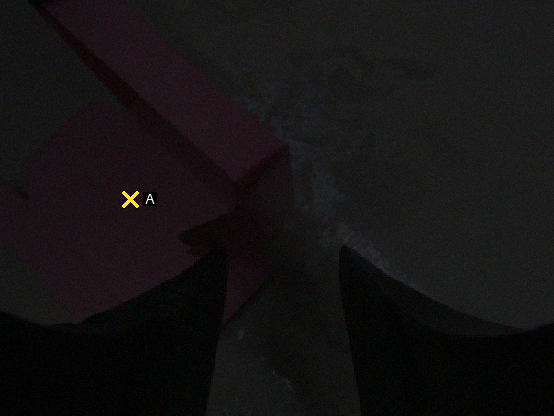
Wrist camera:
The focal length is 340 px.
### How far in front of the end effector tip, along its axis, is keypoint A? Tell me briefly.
Still 5.6 cm.

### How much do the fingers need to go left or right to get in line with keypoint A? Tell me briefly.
Approximately 9.2 cm left.

